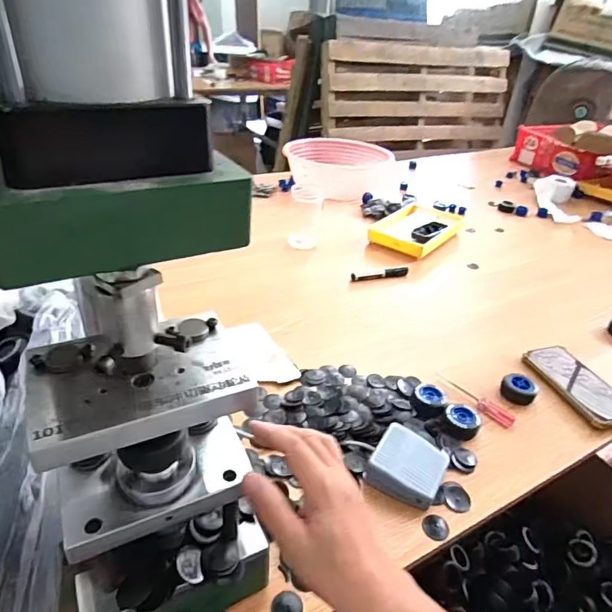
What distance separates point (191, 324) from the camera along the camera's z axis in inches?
14.08

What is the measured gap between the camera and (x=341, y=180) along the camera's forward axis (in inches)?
55.61

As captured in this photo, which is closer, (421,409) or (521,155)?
(421,409)

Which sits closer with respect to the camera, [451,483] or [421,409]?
[451,483]

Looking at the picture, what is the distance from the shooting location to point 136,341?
29.7cm

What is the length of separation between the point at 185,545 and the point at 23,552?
0.443 ft

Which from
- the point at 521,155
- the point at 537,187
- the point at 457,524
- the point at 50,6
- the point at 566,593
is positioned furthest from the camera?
the point at 521,155

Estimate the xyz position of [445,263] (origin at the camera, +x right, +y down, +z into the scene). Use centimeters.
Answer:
(33.6, -10.2, 110.8)

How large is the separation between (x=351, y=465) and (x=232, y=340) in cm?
28.6

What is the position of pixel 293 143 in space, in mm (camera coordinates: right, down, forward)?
(-41, -534, 1507)

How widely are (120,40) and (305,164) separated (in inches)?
49.35

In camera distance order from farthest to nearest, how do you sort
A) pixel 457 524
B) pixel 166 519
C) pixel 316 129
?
pixel 316 129 > pixel 457 524 > pixel 166 519

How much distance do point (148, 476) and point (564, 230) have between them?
143.8cm

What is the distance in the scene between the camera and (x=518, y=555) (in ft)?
2.712

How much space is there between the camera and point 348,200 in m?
1.431

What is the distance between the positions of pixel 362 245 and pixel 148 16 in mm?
993

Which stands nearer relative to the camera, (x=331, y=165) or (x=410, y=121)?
(x=331, y=165)

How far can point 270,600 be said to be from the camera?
0.432 metres

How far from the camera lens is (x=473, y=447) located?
62.3cm

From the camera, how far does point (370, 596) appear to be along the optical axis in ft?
0.970

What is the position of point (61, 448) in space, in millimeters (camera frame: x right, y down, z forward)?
(-139, 81, 261)

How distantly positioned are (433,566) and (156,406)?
65.5cm

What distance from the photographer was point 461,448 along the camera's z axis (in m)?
0.617
